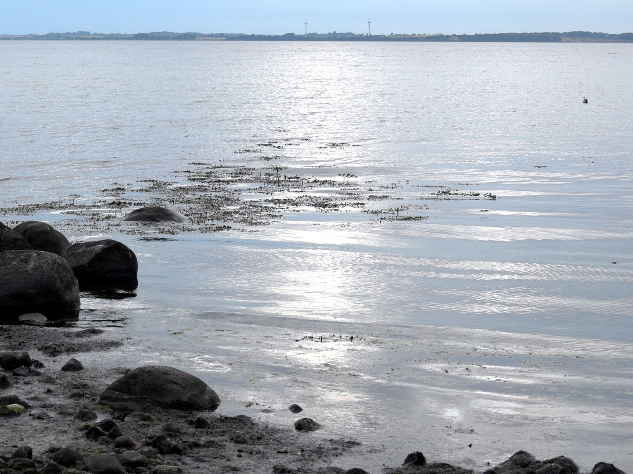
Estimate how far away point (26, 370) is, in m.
8.75
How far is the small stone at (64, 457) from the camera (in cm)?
648.0
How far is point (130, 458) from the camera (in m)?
6.50
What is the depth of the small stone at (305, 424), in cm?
752.7
